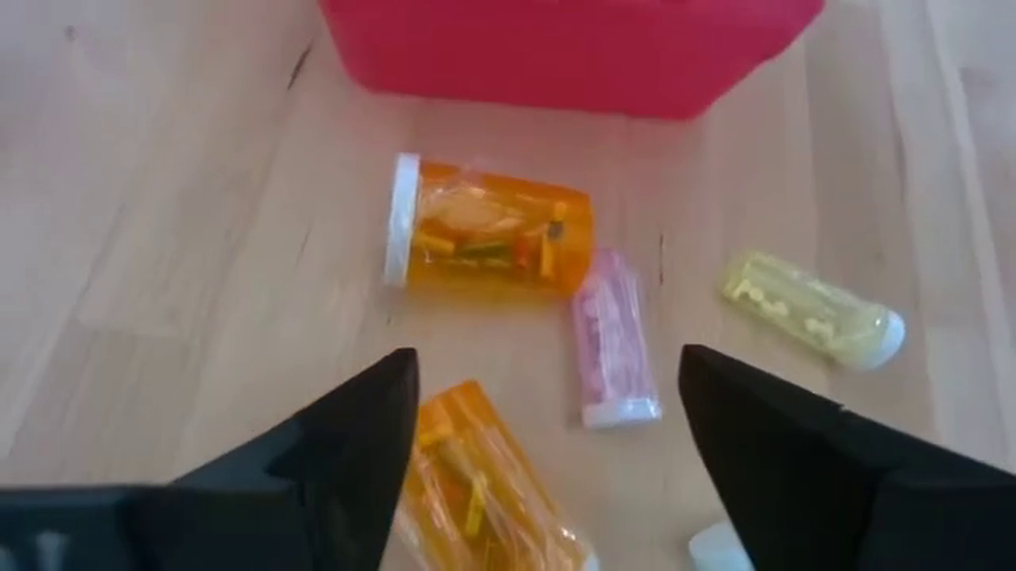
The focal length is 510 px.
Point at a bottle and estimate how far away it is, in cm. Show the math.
Location: (848, 327)
Edge pixels: (799, 338), (826, 285)
Apparent size = sqrt((826 - 799)**2 + (338 - 285)**2) = 59 px
Actual size ~ 2.4 cm
Depth = focal length * actual size / apparent size = 510 * 2.4 / 59 = 20.7 cm
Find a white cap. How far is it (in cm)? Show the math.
Location: (629, 411)
Edge pixels: (582, 417), (659, 407)
Apparent size = sqrt((659 - 582)**2 + (417 - 407)**2) = 78 px
Actual size ~ 2.6 cm
Depth = focal length * actual size / apparent size = 510 * 2.6 / 78 = 17.0 cm
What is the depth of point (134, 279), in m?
0.18
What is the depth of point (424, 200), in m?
0.16
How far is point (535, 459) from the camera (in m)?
0.18
